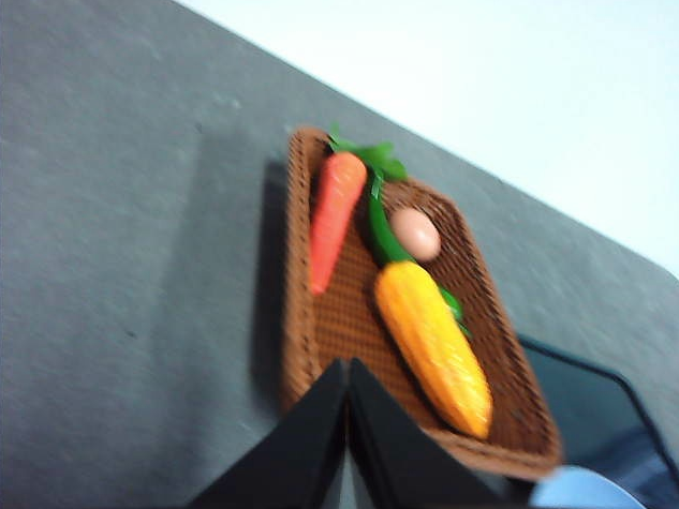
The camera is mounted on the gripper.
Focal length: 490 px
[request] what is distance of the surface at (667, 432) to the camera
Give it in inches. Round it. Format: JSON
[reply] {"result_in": 22}
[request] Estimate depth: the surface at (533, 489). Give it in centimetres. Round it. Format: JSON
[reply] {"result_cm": 36}
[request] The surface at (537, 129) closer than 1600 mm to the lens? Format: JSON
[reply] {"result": true}
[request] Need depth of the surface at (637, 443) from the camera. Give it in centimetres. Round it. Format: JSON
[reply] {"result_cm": 49}
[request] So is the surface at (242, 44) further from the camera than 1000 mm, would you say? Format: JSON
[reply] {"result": false}
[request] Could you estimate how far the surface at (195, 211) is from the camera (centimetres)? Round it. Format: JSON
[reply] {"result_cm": 38}
